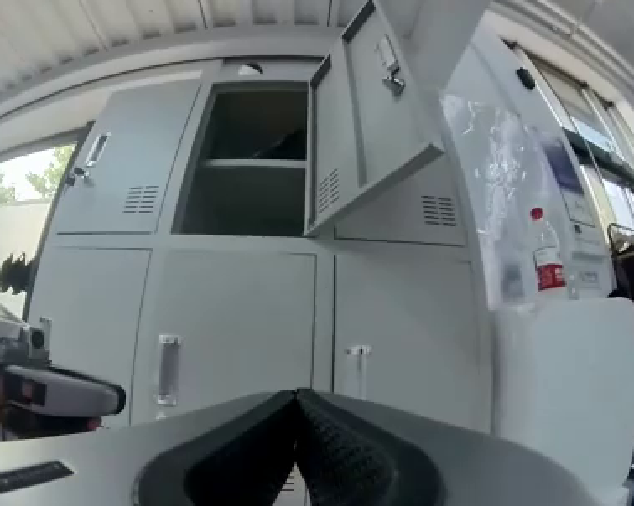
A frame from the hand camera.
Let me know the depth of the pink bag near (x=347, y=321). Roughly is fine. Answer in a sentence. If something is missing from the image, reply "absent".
absent
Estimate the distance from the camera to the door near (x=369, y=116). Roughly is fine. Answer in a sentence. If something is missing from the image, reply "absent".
The distance from the camera to the door near (x=369, y=116) comes out to 353 millimeters.
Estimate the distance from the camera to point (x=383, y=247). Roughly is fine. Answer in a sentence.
From the lens, point (x=383, y=247) is about 440 millimeters away.
